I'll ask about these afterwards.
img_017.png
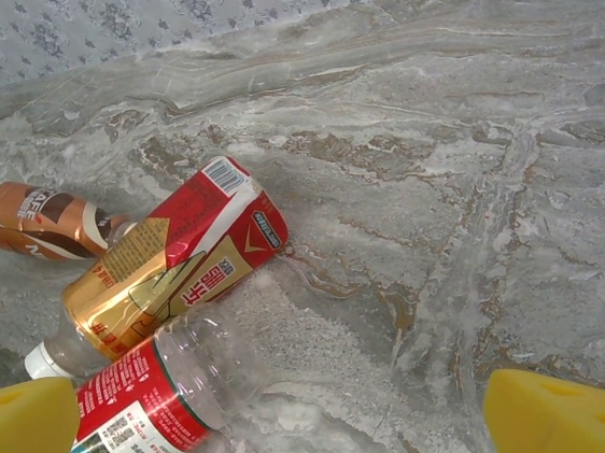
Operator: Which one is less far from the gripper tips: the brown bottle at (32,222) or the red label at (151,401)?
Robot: red label
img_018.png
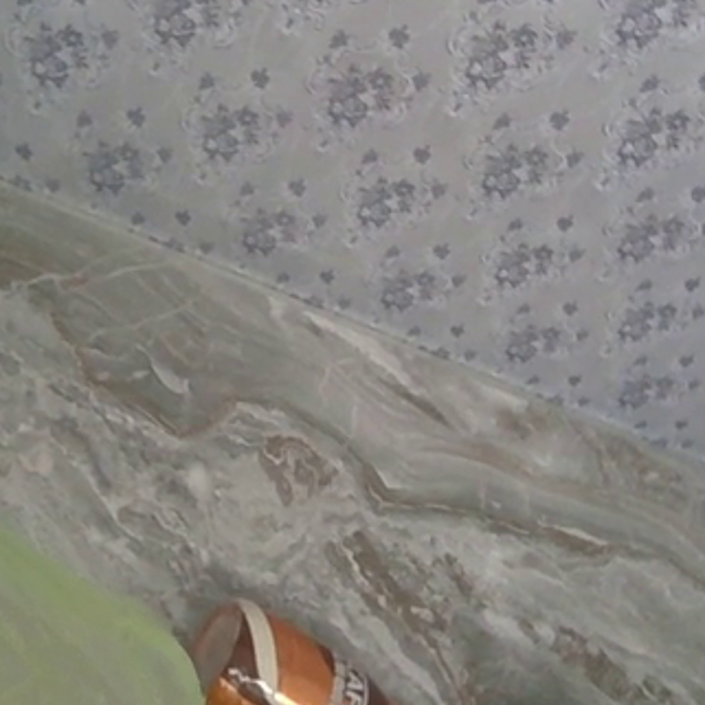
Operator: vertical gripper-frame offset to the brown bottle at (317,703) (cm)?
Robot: down 26.6
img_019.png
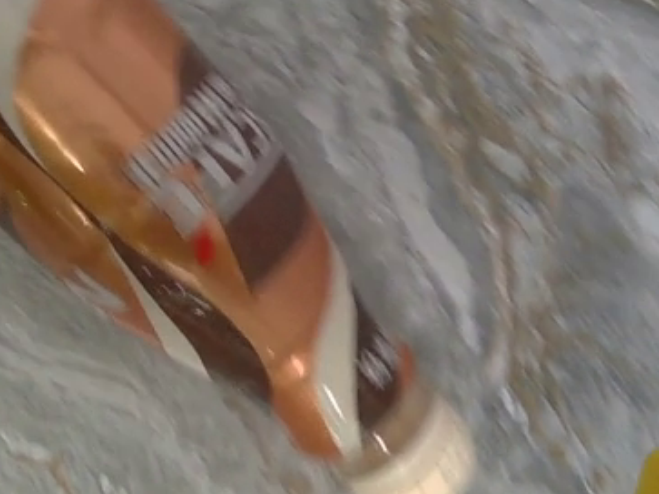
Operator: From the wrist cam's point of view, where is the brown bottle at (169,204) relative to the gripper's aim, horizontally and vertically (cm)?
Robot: left 2.1, up 1.6
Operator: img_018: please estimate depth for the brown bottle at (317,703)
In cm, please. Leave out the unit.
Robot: 39.4
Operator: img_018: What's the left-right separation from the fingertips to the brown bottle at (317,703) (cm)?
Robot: right 0.7
